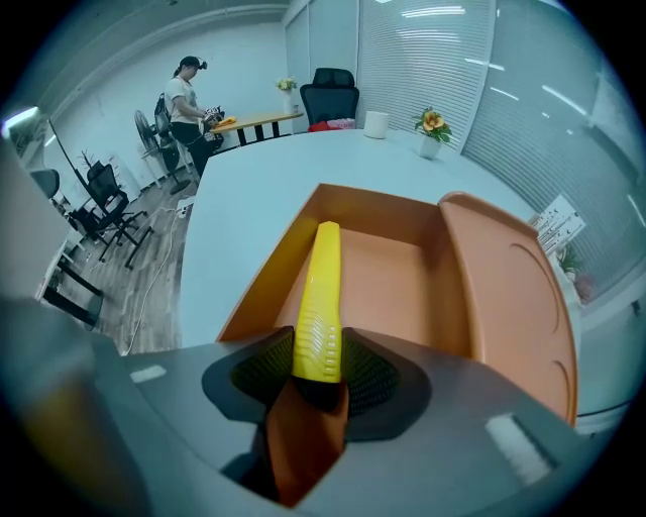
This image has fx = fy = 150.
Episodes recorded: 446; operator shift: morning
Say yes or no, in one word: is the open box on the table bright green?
No
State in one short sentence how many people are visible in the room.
There is one person visible.
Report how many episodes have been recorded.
446 episodes
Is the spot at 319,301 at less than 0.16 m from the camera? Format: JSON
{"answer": true}
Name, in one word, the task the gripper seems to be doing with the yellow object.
Grasping
